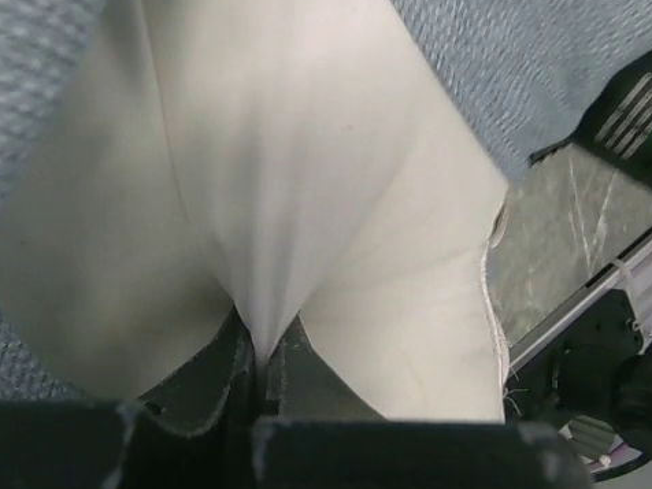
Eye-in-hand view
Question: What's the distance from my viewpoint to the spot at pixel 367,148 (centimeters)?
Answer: 16.3 cm

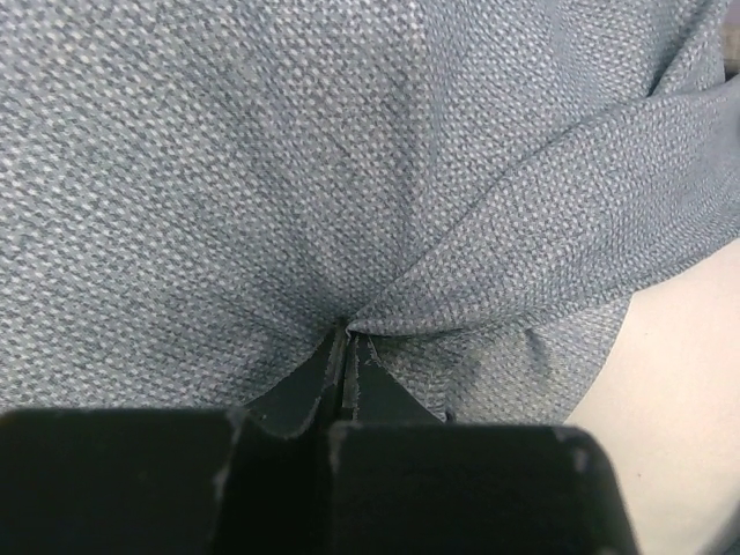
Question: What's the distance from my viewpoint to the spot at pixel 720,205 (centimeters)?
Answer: 16.8 cm

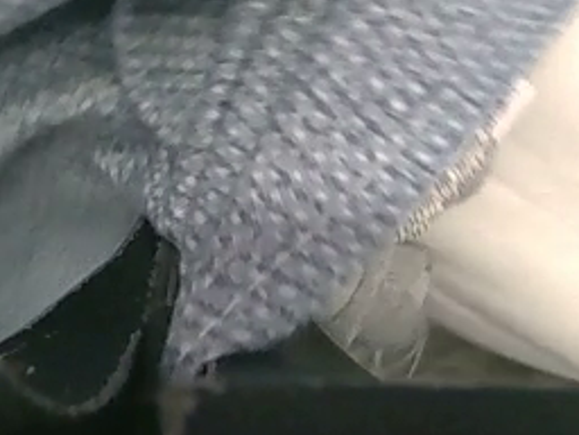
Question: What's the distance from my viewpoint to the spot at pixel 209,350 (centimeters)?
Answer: 8.6 cm

